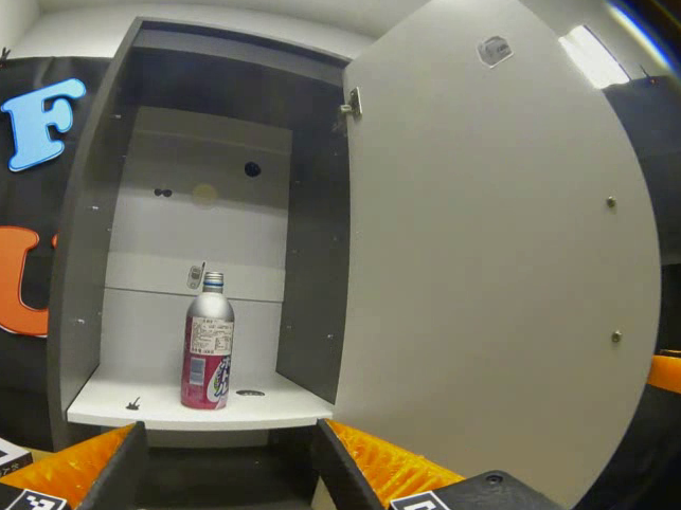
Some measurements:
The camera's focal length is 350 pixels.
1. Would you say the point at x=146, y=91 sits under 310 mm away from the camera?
no
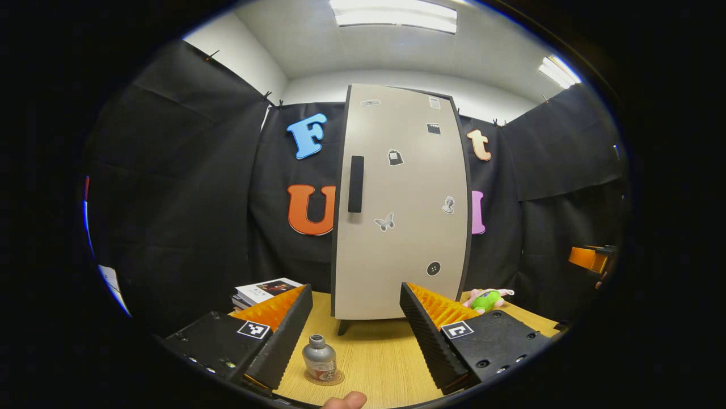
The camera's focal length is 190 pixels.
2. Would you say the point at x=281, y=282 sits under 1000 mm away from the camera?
yes
